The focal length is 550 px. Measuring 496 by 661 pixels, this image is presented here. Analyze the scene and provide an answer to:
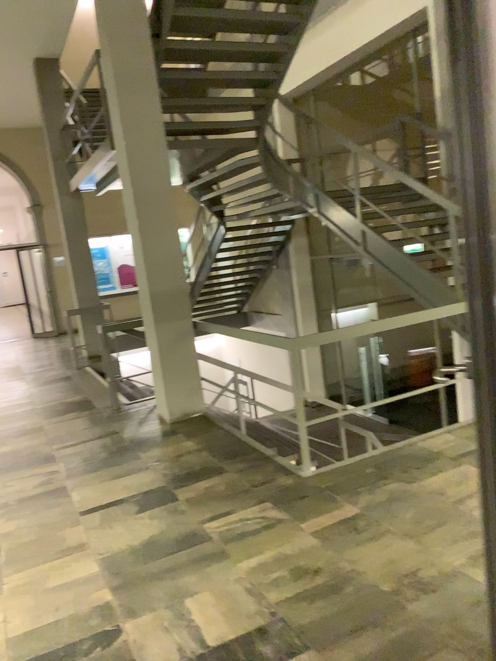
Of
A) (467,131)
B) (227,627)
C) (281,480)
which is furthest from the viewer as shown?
(281,480)

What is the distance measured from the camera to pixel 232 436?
4512 millimetres

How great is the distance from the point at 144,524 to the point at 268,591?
1.02 metres

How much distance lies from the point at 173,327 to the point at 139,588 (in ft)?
8.93

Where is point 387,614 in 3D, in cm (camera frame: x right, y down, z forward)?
(55, 114, 214)

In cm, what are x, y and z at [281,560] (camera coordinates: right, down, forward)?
(16, 112, 260)

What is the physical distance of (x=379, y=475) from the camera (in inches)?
134

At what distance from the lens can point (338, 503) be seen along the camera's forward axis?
10.2ft

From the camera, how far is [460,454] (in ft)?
11.5

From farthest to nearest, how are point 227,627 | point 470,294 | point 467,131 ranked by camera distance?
1. point 227,627
2. point 467,131
3. point 470,294

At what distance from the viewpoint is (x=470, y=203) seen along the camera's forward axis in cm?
102

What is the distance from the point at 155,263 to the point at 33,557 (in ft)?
8.63

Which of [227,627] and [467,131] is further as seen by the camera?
[227,627]

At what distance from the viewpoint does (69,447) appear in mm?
4680

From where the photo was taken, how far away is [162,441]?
4.53 metres

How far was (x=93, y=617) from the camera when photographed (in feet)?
7.76

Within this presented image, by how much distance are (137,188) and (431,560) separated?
3659mm

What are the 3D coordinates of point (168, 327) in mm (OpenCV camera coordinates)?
(-710, 42, 4934)

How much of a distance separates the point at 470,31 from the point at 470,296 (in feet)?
2.07

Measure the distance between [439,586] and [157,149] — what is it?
3.90m

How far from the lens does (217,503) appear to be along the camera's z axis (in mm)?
3293

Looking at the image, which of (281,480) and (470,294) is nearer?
(470,294)
